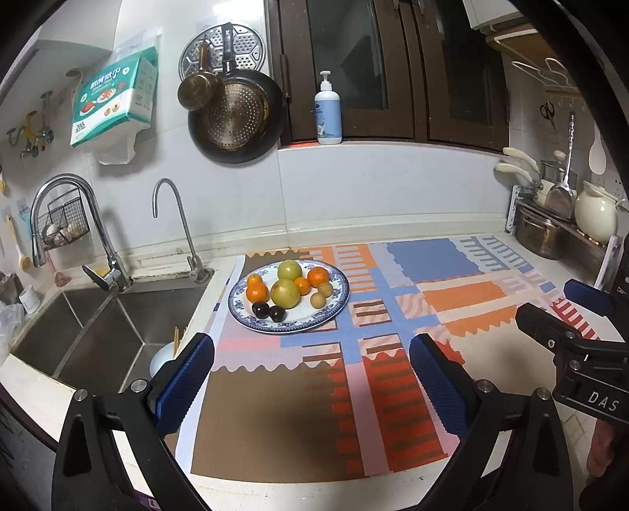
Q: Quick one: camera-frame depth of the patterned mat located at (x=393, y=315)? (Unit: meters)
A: It's 0.368 m away.
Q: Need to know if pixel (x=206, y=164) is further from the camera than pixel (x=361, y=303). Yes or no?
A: Yes.
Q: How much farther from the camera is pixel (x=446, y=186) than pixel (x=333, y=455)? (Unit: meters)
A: Around 0.370 m deeper.
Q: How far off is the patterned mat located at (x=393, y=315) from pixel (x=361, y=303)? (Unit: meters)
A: Roughly 0.060 m in a straight line.
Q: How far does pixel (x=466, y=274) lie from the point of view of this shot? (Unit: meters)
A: 0.443 m from the camera.
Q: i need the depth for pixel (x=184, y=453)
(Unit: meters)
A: 0.185 m, roughly.
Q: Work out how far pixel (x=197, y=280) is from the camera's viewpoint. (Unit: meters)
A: 0.537 m from the camera.
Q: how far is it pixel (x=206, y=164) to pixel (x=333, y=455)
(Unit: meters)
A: That's roughly 0.601 m.
